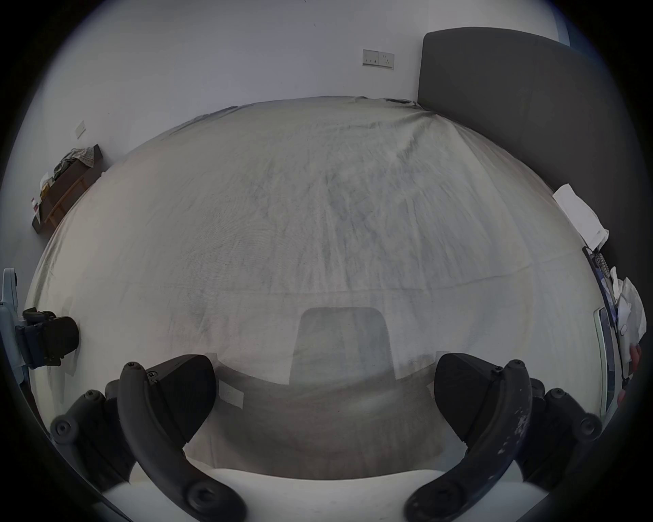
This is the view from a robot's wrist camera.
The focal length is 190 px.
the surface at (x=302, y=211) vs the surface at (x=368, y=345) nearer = the surface at (x=368, y=345)
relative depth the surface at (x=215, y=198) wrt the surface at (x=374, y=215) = 2.2 cm
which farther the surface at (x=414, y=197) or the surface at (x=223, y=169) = the surface at (x=223, y=169)
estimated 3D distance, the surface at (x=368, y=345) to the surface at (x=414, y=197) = 13.4 cm
